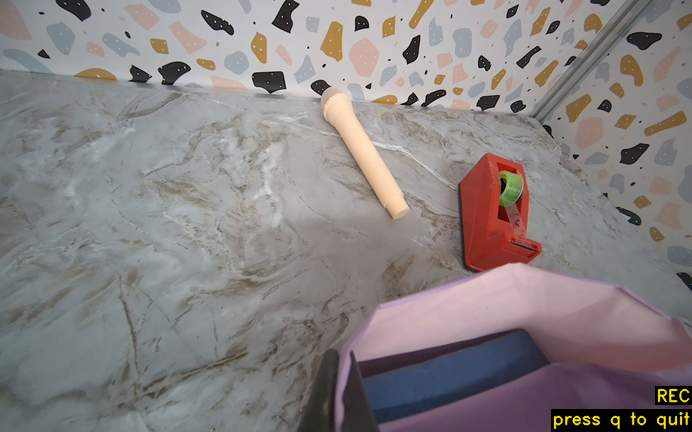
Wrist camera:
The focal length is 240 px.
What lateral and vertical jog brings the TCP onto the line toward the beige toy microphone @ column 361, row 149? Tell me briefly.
Move 3.4 cm to the right and 2.5 cm up.
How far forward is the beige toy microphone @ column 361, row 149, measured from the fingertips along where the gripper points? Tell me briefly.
Approximately 30.0 cm.
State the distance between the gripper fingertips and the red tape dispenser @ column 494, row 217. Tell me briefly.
The red tape dispenser @ column 494, row 217 is 28.5 cm away.
